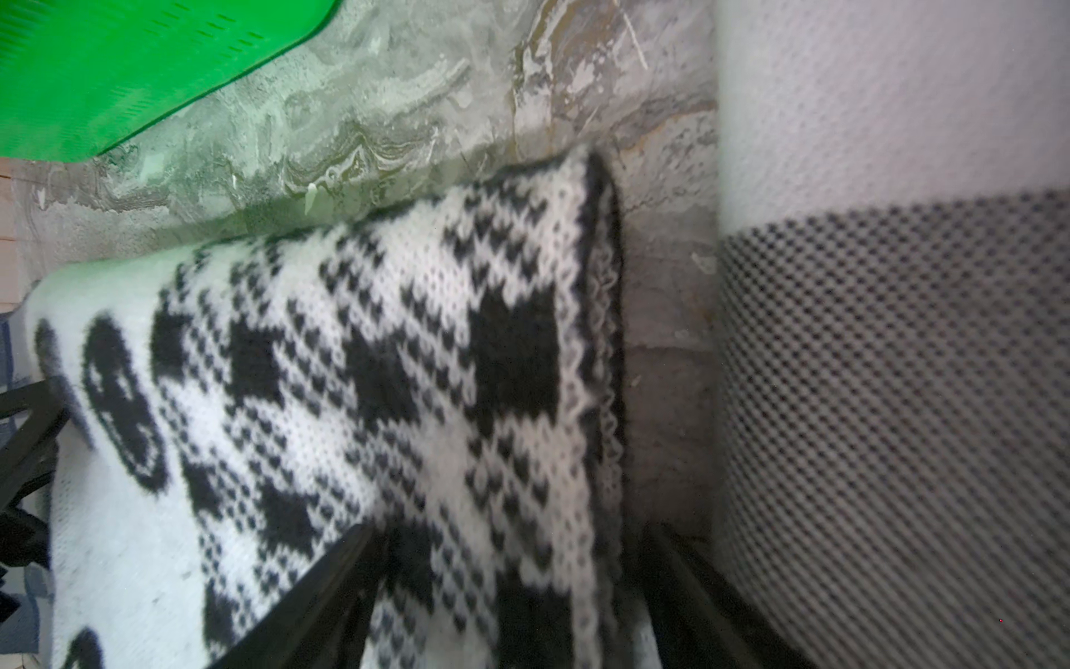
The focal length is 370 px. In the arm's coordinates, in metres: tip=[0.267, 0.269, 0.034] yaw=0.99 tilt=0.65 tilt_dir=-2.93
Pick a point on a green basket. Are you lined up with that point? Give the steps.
Green basket: at (102, 63)
Spot straight below the gripper: (519, 544)
Error right in the picture ≈ -0.186 m
Error up in the picture ≈ 0.153 m
Picture right, in the arm's axes = (cos(yaw), sin(yaw)) = (cos(0.99), sin(0.99)) = (0.549, 0.836)
Picture up, in the arm's axes = (-sin(yaw), cos(yaw)) = (-0.836, 0.549)
Move = error right × picture right + error up × picture up = -0.186 × (0.549, 0.836) + 0.153 × (-0.836, 0.549) = (-0.230, -0.071) m
New position = tip + move = (0.267, 0.269) + (-0.230, -0.071) = (0.037, 0.198) m
Length of the move = √((-0.230)² + (-0.071)²) = 0.241 m
Lined up (within 0.02 m)? 0.241 ≥ 0.02, so no
